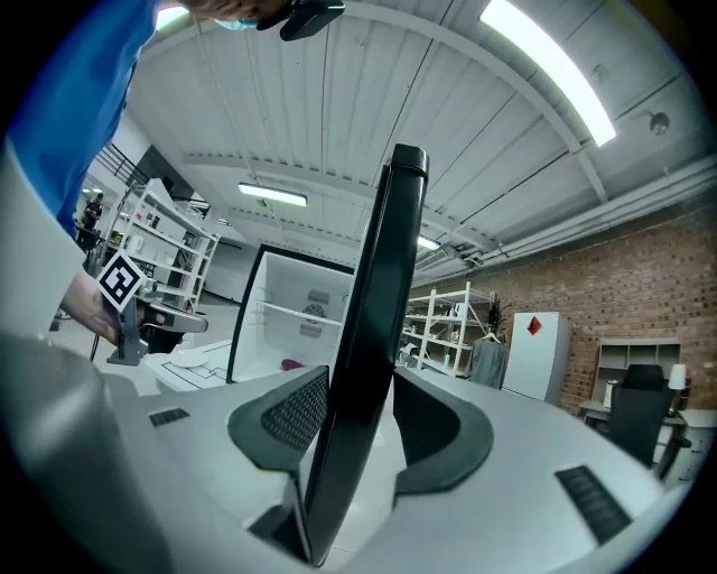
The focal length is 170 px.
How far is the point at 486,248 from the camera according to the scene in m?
2.49

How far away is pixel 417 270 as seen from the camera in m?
4.18

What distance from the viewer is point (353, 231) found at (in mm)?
3698

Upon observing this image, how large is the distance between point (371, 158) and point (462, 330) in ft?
8.64

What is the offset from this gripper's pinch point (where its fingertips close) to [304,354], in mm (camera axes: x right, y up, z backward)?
(-228, -233, -542)

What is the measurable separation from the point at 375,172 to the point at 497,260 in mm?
2346

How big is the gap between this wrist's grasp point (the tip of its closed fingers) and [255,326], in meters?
0.55

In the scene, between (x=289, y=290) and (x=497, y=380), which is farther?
(x=497, y=380)

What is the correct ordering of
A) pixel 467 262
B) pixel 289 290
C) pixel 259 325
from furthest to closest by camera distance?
pixel 467 262
pixel 289 290
pixel 259 325

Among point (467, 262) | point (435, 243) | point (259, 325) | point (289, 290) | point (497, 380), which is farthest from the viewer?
point (467, 262)

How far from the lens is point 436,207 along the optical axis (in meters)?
2.27

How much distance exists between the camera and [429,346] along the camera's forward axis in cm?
343.6

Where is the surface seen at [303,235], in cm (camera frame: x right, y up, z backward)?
(-151.2, 128.4, -418.2)

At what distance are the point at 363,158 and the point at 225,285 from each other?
5.87 metres

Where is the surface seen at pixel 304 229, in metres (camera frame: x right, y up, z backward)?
(-1.418, 1.395, -3.978)

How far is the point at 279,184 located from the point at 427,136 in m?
2.40

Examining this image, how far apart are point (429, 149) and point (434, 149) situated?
0.154 feet

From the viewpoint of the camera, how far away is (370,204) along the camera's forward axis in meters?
2.64

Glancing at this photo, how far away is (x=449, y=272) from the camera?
3.76 metres

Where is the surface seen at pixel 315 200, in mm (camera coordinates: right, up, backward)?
(-828, 1541, -2817)

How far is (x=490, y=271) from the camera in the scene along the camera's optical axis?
104.38 inches

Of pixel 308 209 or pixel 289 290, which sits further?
pixel 308 209

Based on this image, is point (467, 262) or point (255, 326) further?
point (467, 262)

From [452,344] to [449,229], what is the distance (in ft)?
5.92

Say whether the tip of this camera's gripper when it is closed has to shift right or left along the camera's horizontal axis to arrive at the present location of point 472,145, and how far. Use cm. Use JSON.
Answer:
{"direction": "right", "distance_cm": 109.3}

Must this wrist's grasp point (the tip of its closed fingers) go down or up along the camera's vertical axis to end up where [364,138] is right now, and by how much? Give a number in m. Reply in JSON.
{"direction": "up", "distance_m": 1.639}

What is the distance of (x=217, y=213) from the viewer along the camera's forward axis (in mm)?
3315
